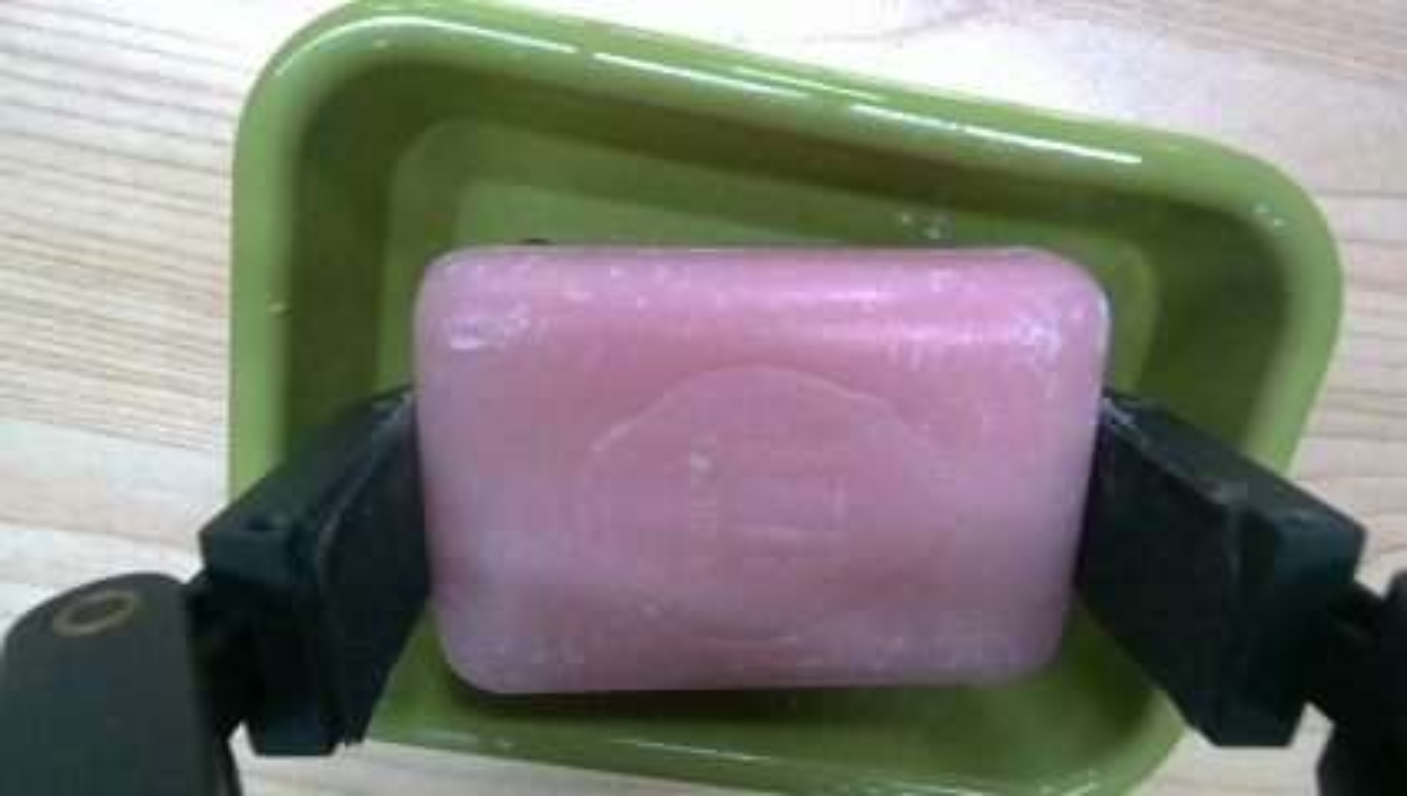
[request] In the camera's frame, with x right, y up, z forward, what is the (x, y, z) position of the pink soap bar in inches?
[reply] (0.2, -0.2, 2.7)
